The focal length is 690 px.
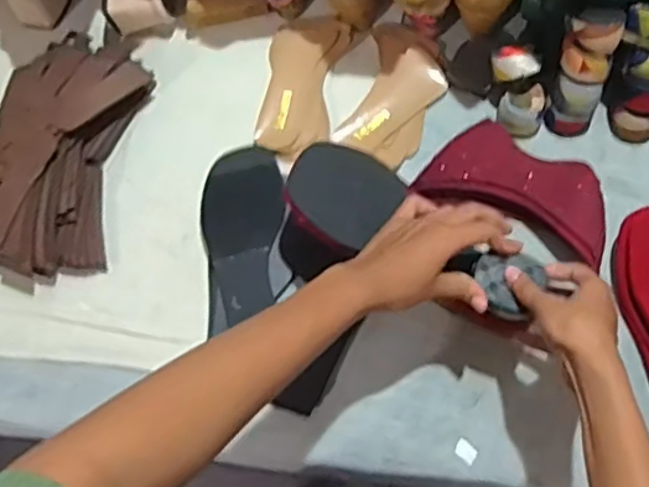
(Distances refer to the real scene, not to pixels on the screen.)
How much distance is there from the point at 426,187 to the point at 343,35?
21.7 cm

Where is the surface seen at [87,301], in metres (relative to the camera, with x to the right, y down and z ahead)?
(-0.213, 0.046, 0.710)

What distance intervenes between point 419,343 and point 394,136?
0.220 m

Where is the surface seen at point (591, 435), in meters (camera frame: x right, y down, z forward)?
(0.173, 0.121, 0.447)

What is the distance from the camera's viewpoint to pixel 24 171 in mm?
707

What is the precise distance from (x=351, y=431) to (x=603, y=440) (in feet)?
0.867

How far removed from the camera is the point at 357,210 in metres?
0.646

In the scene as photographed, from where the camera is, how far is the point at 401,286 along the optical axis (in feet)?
1.751

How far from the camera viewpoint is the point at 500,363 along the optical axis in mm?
667

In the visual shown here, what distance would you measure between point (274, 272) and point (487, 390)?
0.231 meters

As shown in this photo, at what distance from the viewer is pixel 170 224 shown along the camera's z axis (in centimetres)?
74.9

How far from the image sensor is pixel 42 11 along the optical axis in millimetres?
812

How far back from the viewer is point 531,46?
2.299ft

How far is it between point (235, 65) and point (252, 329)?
0.419 metres

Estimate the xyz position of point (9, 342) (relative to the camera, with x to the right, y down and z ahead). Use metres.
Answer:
(-0.281, 0.082, 0.720)

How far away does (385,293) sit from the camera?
529mm

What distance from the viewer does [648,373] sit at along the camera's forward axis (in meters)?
0.629

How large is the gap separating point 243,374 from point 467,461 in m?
0.294
